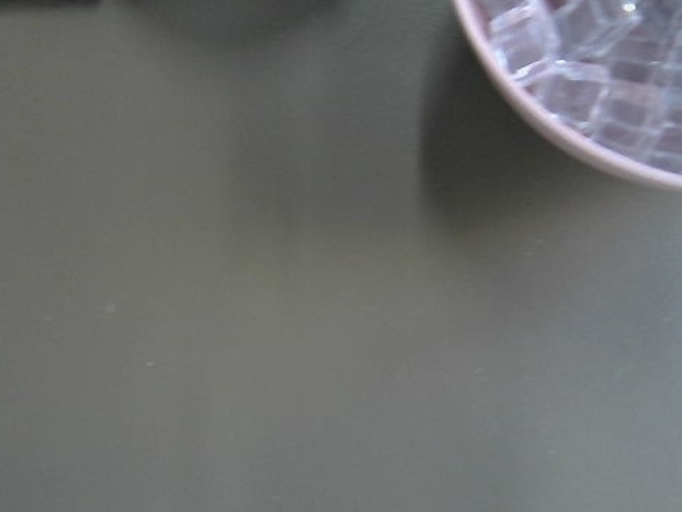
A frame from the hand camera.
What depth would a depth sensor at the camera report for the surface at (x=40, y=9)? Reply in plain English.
Around 0.352m.
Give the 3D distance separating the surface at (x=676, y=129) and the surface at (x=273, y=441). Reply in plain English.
It's about 0.219m.
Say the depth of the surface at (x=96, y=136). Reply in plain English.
0.342m, roughly.
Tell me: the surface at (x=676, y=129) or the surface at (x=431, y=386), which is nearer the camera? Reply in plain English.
It looks like the surface at (x=676, y=129) is nearer.
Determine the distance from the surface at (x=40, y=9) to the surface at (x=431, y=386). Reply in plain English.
I'd say 0.284m.
